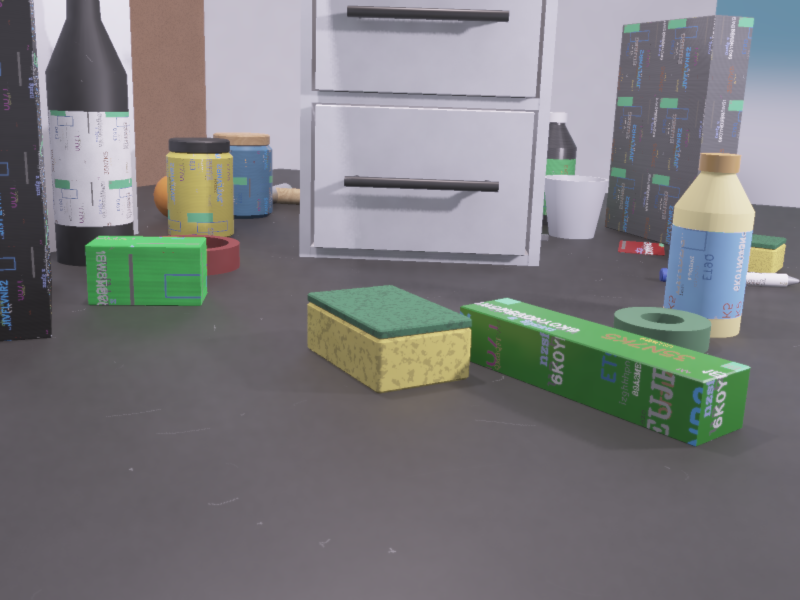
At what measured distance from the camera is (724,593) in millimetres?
320

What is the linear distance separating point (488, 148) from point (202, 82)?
4.606ft

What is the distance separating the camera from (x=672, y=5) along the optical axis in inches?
204.69

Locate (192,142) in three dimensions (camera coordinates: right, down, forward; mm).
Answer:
(-234, -178, 965)

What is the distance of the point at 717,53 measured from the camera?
99.7cm

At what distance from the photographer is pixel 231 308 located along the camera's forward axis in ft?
2.315

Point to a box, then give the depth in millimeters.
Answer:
(146, 271), 698 millimeters

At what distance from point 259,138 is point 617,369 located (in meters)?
0.792

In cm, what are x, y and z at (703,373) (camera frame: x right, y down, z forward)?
(16.3, 3.9, 45.8)

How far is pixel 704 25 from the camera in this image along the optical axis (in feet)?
3.293

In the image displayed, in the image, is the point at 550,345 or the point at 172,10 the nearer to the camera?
the point at 550,345

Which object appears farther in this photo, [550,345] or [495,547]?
[550,345]

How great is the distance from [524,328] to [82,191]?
497 millimetres

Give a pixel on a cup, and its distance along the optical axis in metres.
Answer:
(573, 205), 1.092 metres

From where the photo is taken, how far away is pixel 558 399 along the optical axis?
519mm

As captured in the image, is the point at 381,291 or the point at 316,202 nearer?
the point at 381,291

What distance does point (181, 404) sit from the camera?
1.609ft

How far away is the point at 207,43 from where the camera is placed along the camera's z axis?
346.3 centimetres

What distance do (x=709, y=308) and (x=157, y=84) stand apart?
62.94 inches
